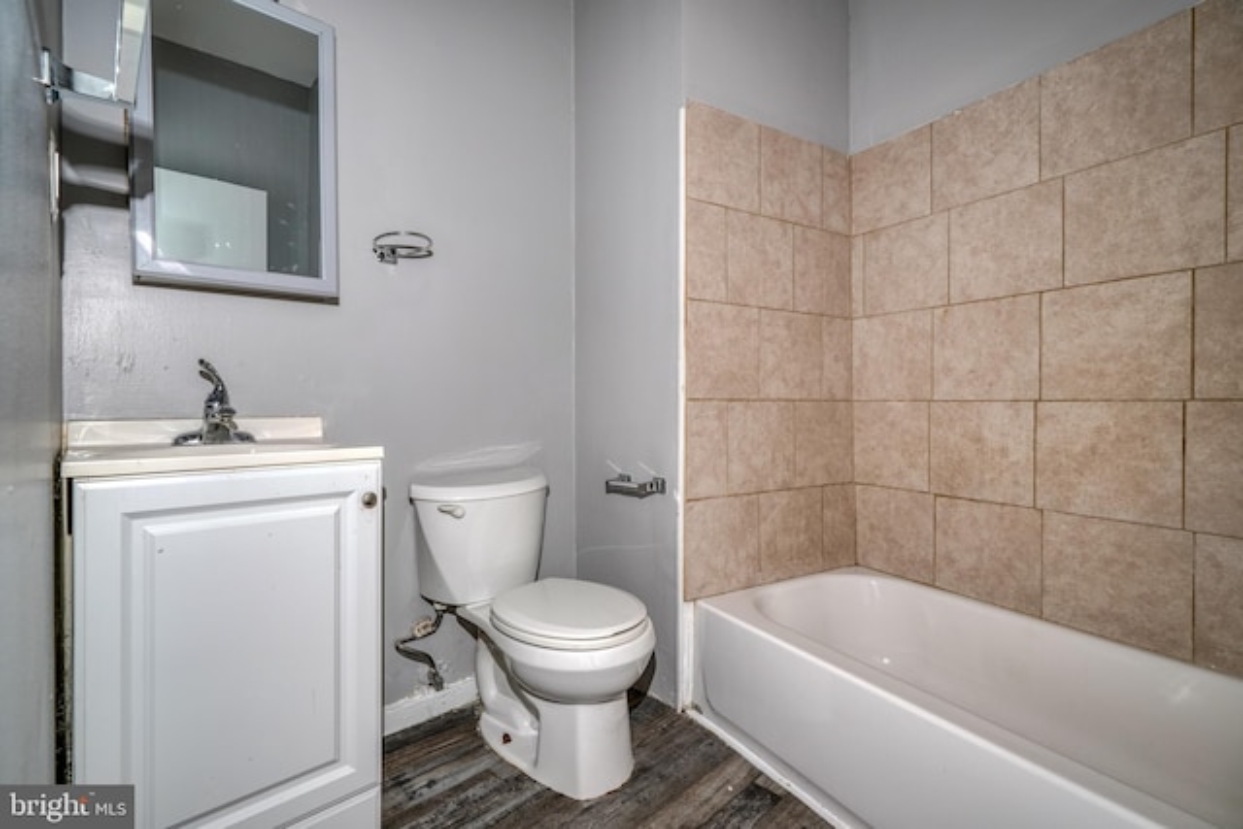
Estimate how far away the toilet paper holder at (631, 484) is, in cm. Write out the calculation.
Endpoints: (604, 483), (666, 489)
Physical size: about 19.5 cm
Size in the image = sqrt((666 - 604)^2 + (489 - 483)^2) = 62 px
Focal length: about 550 px
Distance from the camera = focal length * physical size / size in the image = 550 * 19.5 / 62 = 173.0 cm
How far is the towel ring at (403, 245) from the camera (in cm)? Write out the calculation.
Endpoints: (371, 249), (433, 245)
Physical size: about 18.3 cm
Size in the image = sqrt((433 - 371)^2 + (249 - 245)^2) = 62 px
Distance from the camera = focal length * physical size / size in the image = 550 * 18.3 / 62 = 162.3 cm
